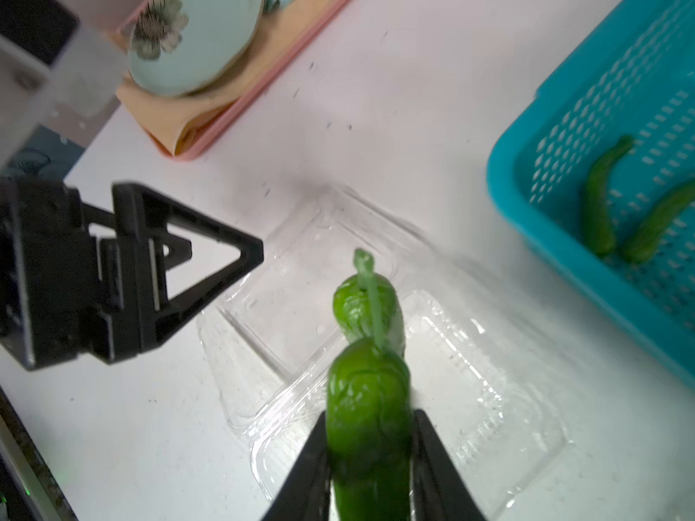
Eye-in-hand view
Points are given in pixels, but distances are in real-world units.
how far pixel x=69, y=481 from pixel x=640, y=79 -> Close to 58.7 cm.
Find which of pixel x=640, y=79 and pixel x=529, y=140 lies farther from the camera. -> The more distant is pixel x=640, y=79.
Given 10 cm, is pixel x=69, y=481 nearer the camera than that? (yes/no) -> No.
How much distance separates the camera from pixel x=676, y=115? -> Its depth is about 21.7 cm.
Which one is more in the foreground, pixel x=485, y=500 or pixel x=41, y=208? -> Pixel x=41, y=208 is nearer the lens.
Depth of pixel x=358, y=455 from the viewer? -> Somewhere near 7.5 cm.
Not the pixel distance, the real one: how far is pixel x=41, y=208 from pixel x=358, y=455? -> About 13.7 cm apart.
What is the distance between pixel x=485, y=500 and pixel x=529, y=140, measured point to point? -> The distance is about 22.8 cm.
